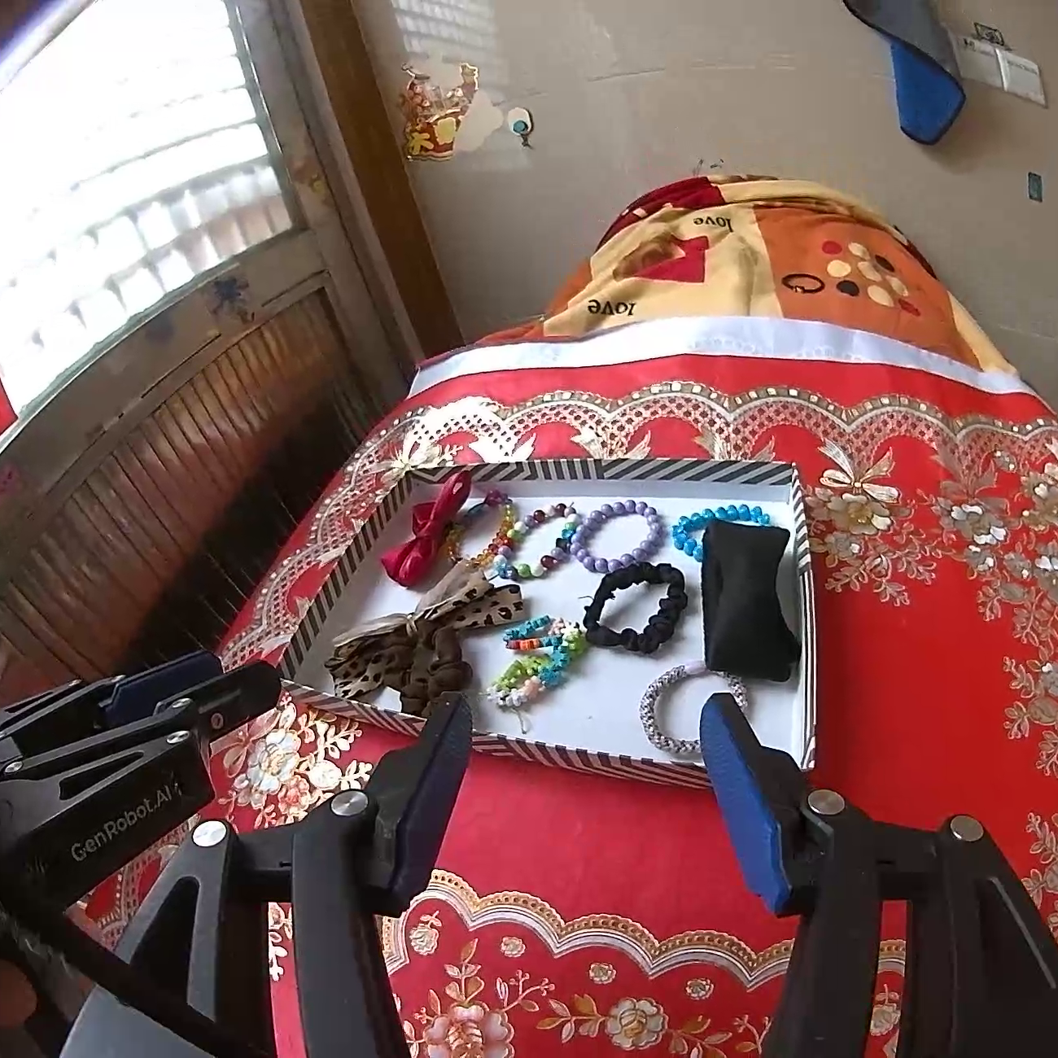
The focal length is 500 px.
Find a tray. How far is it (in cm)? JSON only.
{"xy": [584, 725], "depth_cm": 26.7}
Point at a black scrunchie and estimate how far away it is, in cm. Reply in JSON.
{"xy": [662, 626], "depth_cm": 28.9}
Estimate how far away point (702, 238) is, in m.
0.54
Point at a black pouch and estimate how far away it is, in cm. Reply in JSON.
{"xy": [747, 637], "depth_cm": 25.2}
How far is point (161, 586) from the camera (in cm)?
41.8
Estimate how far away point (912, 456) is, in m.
0.35
